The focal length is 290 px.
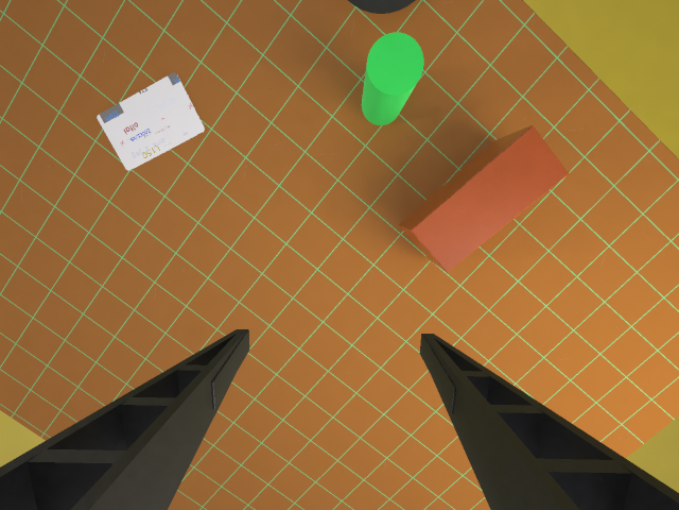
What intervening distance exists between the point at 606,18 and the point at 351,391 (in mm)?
1454

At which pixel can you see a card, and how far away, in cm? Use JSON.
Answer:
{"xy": [151, 122], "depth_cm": 26.6}

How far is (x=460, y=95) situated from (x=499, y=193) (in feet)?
0.335

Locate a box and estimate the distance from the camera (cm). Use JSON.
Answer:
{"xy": [484, 197], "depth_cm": 21.7}

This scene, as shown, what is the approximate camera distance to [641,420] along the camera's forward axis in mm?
307

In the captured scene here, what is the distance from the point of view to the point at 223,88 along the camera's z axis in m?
0.259

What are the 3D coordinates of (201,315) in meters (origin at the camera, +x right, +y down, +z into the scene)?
(-0.143, 0.062, 0.300)

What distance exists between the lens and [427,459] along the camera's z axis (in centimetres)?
32.4

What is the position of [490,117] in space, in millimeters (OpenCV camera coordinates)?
(133, -121, 257)

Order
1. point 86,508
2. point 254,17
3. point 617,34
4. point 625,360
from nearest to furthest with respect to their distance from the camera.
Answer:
point 86,508 < point 254,17 < point 625,360 < point 617,34

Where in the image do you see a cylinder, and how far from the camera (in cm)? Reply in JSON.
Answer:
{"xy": [390, 77], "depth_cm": 18.3}

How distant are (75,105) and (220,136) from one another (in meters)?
0.134

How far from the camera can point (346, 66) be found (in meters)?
0.253

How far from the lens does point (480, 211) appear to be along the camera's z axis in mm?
219

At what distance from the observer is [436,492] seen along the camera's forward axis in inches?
13.07

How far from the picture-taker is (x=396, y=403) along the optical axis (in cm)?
31.2

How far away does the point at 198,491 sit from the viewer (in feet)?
1.122

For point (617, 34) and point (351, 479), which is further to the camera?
point (617, 34)

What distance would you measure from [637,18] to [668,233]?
1.256 meters

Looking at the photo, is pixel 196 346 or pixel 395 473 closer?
pixel 196 346
